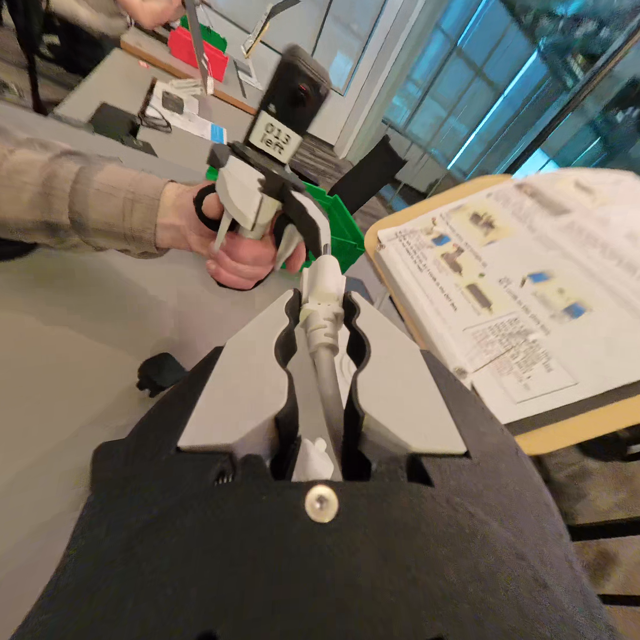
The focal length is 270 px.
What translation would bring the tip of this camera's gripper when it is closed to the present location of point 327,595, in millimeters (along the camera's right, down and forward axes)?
(1, 55, -113)

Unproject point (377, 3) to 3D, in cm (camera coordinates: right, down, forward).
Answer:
(80.4, -445.4, 377.9)

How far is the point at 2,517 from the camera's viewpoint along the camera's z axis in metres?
0.189

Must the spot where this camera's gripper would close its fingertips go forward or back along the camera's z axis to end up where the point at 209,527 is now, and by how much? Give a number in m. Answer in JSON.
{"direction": "back", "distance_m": 0.106}

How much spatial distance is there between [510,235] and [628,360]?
17.5cm

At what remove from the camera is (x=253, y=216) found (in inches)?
5.90

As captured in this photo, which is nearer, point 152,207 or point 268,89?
point 268,89

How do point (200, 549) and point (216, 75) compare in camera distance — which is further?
point (216, 75)

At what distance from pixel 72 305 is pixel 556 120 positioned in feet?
6.401

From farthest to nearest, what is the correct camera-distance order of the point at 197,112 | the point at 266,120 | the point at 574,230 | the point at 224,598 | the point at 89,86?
the point at 197,112 → the point at 89,86 → the point at 574,230 → the point at 266,120 → the point at 224,598

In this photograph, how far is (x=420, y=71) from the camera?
4496 millimetres

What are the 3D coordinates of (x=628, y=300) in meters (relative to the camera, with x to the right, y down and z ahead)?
(0.295, -0.019, 0.256)

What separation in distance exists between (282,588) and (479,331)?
296 mm

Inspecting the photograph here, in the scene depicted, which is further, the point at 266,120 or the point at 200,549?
the point at 266,120

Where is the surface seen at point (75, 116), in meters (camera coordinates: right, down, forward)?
(-0.691, -0.575, 0.757)

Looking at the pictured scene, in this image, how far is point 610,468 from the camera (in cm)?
221.7

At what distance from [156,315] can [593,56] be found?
6673 millimetres

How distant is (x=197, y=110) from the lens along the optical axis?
3.975ft

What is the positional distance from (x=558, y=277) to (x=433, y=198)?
0.661ft

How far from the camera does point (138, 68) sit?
1222 mm

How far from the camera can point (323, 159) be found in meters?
4.330

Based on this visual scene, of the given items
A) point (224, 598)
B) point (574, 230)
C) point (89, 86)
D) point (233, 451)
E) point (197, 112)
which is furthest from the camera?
point (197, 112)

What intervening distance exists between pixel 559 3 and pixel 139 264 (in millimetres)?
5485

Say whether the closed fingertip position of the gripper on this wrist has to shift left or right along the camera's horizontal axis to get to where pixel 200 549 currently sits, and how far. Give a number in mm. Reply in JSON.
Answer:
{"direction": "left", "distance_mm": 20}

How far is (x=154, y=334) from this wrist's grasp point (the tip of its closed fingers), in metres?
0.268

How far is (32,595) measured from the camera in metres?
0.174

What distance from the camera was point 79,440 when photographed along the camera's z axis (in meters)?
0.233
